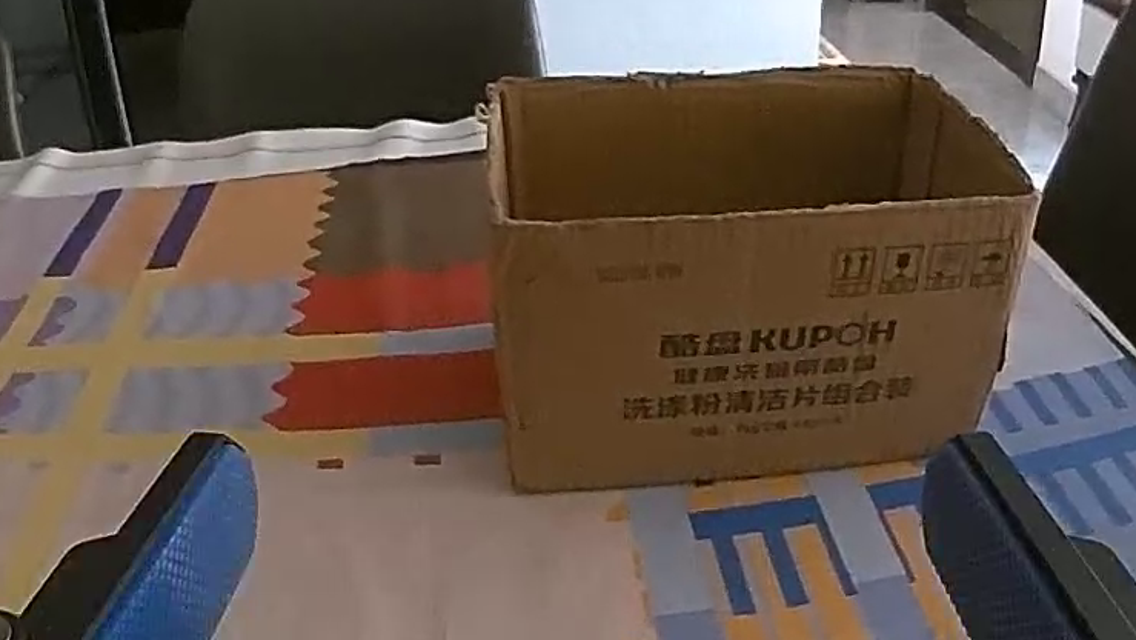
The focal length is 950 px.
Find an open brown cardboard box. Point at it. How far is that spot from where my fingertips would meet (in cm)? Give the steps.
Where the fingertips would meet: pixel (586, 434), depth ≈ 13.1 cm
Open brown cardboard box: pixel (755, 282), depth ≈ 37.1 cm
Forward = object depth − fingertip depth = 37.1 − 13.1 = 24.0 cm
Right of the fingertips ≈ 6.7 cm
Down from the fingertips ≈ 0.3 cm
Straight-line distance = √(forward² + right² + down²) = √(24.0² + 6.7² + 0.3²) = 24.9 cm
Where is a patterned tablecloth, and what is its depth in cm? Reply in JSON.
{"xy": [355, 620], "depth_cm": 35.9}
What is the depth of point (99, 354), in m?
0.523
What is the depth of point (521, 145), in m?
0.493
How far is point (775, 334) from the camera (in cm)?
38.5
